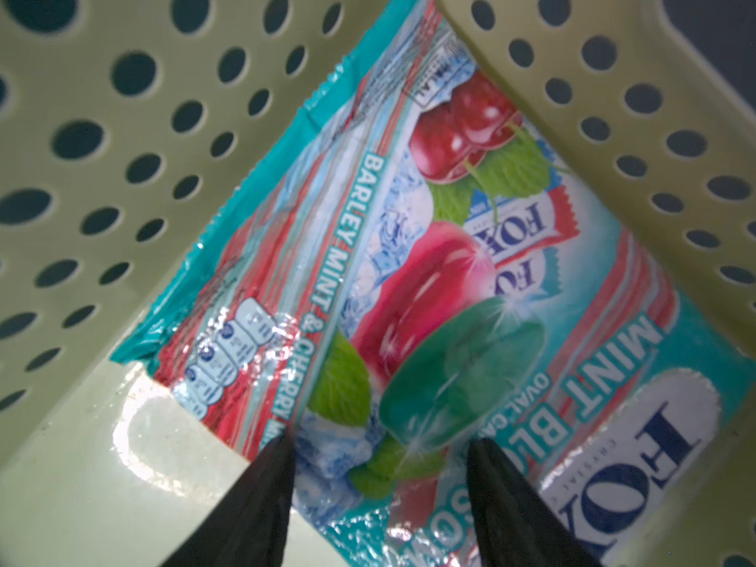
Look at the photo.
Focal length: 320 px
**Question:** So if I just push forward from here, do I pass within 5 cm of the perforated plastic basket at x=120, y=109?
(A) No (B) Yes
**Answer:** A

**Question:** How far in front of the end effector tip, along its axis, is the perforated plastic basket at x=120, y=109?
**Answer:** 0.5 cm

